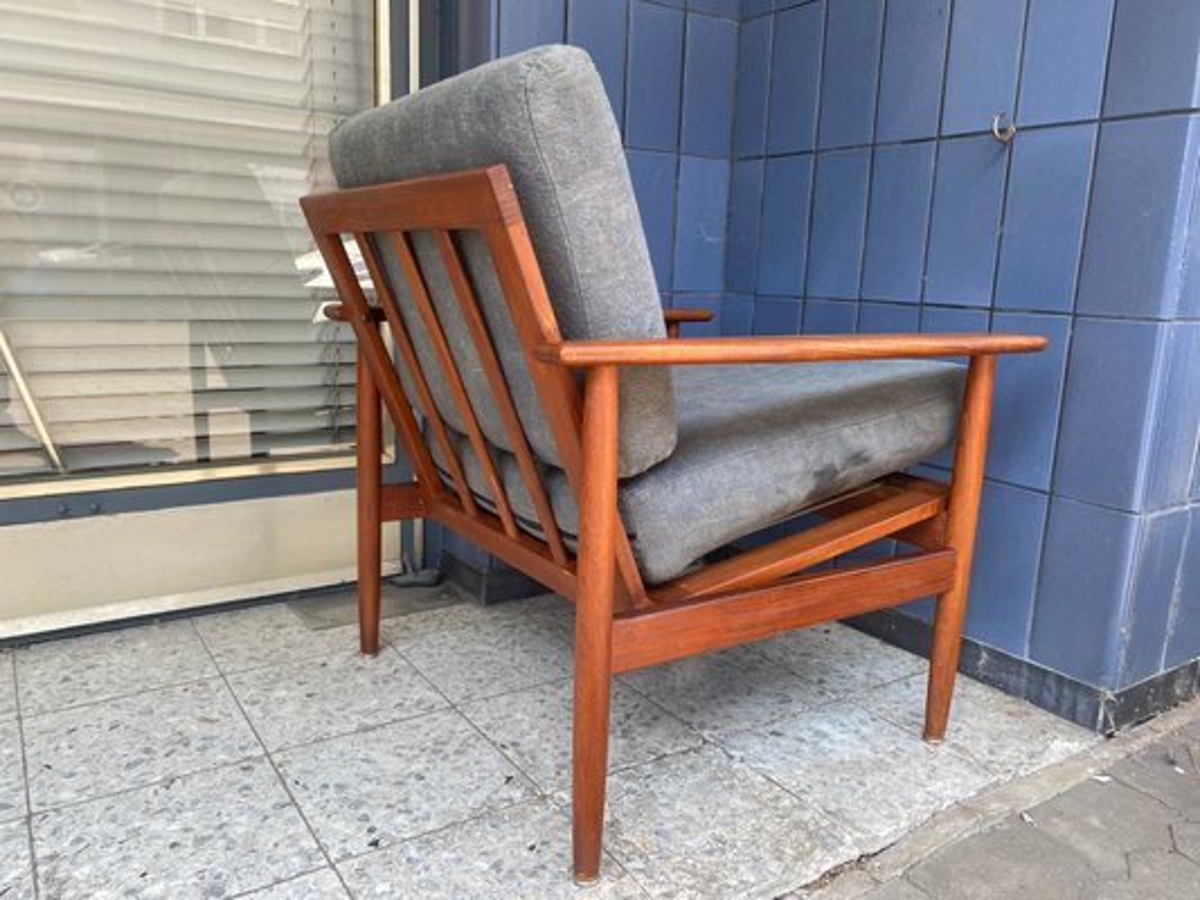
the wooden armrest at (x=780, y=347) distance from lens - 1.514 m
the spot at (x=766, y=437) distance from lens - 1.647 m
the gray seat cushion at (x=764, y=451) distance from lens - 1.634 m
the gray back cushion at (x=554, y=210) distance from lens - 1.429 m
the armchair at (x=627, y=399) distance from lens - 1.507 m
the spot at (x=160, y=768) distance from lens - 1.768 m
